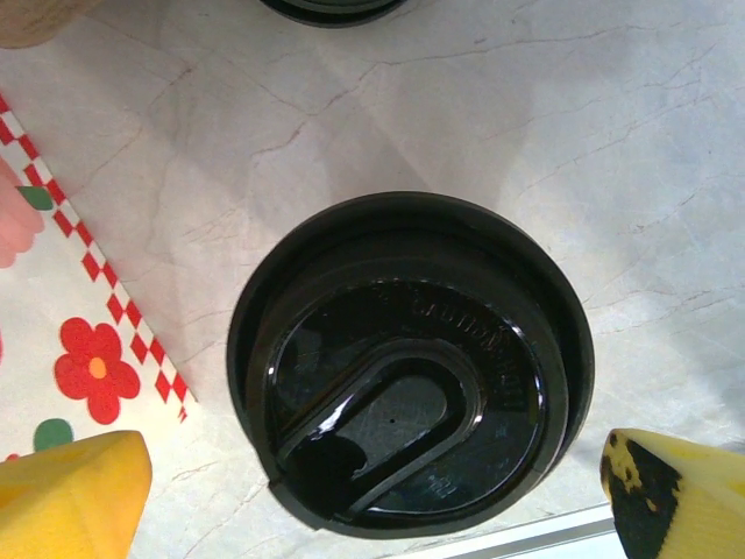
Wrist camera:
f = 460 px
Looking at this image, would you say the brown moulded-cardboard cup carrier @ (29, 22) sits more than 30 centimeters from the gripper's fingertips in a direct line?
no
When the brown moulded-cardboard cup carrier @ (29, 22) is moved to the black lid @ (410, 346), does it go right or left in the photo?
right
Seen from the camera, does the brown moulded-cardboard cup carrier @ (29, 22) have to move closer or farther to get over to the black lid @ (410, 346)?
closer
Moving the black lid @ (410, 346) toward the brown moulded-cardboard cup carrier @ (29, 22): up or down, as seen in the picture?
up
